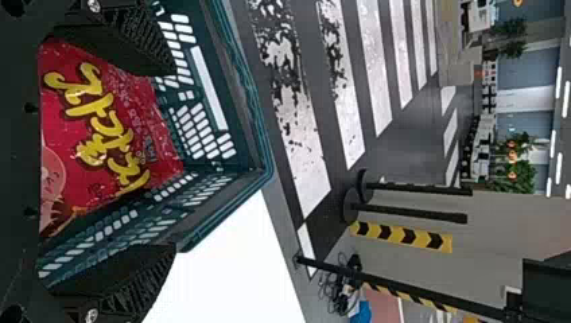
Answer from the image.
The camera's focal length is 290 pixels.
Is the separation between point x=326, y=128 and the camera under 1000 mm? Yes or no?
no

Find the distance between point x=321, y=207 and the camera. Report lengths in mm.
2184 mm

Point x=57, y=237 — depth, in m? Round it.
0.28 m

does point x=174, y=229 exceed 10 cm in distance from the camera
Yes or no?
yes

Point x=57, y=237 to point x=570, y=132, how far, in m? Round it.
12.26 m

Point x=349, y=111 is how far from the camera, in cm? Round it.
252 cm

